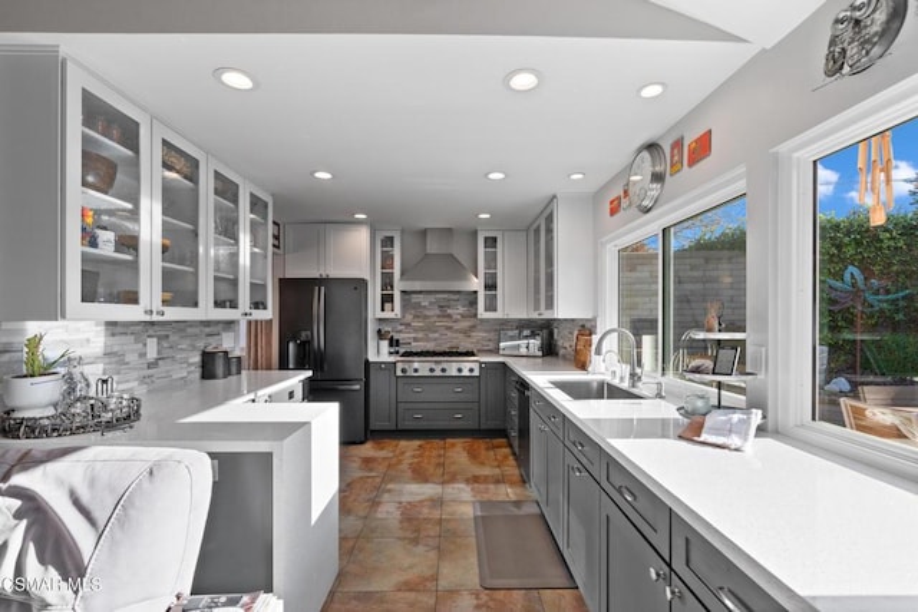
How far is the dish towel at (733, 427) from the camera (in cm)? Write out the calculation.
Opposite edges: (697, 440), (761, 411)
Actual span ≈ 23.1 cm
Span in the image = √((761 − 697)² + (440 − 411)²) = 70 px
Focal length ≈ 440 px
Distance = focal length × actual span / span in the image = 440 × 23.1 / 70 = 145.2 cm
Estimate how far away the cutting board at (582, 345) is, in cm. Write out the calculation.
Opposite edges: (585, 326), (580, 369)
Actual span ≈ 36.2 cm
Span in the image = √((585 − 580)² + (369 − 326)²) = 43 px
Distance = focal length × actual span / span in the image = 440 × 36.2 / 43 = 370.4 cm
